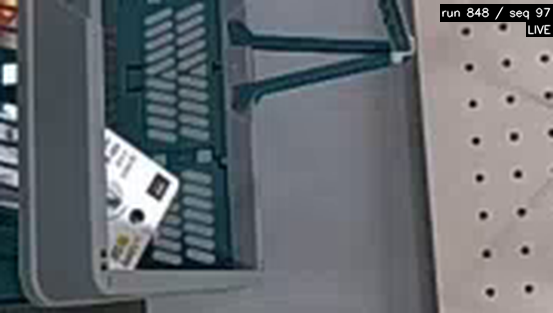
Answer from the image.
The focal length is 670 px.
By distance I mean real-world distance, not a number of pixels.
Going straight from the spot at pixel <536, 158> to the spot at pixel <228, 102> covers 22.9 centimetres.
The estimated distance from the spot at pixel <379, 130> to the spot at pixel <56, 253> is 33.4 centimetres.
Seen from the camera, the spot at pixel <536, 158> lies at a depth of 47.9 centimetres.
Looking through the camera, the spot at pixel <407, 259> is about 53.3 centimetres away.
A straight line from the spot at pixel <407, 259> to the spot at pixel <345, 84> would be 15.8 centimetres long.
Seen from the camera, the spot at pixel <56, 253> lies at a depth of 27.6 centimetres.
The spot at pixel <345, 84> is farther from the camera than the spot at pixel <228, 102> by 10.7 centimetres.
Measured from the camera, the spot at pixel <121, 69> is 49.6 centimetres away.
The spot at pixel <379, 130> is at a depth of 55.6 centimetres.
